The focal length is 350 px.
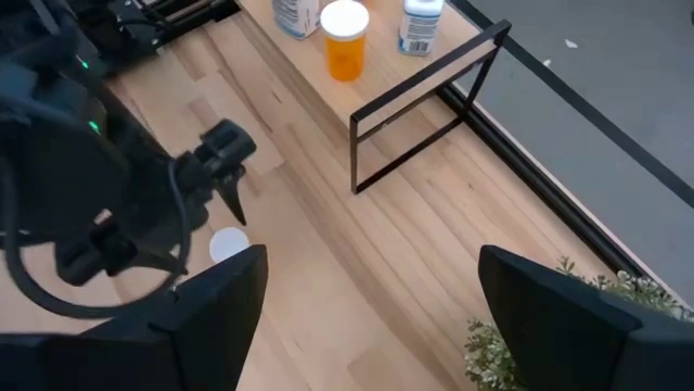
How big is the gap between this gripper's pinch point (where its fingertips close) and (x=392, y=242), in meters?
0.362

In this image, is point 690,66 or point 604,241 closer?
point 604,241

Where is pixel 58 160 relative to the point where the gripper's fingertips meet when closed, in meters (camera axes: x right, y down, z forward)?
(-0.152, -0.037, 0.064)

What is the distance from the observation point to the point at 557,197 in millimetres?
472

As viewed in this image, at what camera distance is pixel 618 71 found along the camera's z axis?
1.602 metres

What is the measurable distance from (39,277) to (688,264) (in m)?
1.868

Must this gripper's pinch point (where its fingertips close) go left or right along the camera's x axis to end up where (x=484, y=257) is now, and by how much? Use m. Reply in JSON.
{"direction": "right", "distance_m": 0.032}

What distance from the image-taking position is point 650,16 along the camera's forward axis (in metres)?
1.716

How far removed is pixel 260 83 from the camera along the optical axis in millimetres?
560

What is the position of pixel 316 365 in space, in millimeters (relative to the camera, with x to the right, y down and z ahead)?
(-33, 197, 412)

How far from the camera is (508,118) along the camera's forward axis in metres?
1.514

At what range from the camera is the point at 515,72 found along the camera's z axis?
5.266ft

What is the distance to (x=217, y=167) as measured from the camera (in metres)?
0.306

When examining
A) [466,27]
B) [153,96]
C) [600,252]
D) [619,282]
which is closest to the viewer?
[619,282]

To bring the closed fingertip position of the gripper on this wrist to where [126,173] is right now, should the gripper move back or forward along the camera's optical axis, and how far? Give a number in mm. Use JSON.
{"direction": "forward", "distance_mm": 92}

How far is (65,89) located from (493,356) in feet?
1.129

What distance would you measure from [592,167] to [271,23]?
1.501 meters

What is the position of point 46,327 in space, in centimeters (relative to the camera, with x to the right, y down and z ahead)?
(-36.6, 15.9, 42.9)

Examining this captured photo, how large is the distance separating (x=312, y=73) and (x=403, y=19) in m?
0.109

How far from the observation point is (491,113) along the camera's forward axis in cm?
152.3

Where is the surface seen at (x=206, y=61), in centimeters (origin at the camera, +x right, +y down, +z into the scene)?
(-22.6, -22.3, 57.6)

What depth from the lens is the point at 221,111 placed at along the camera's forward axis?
541 millimetres

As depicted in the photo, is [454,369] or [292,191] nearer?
[454,369]

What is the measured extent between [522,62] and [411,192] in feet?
4.879

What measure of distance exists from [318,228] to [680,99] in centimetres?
191.8

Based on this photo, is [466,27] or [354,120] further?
[466,27]

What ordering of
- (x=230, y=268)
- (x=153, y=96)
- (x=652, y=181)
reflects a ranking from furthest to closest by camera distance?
(x=652, y=181)
(x=153, y=96)
(x=230, y=268)
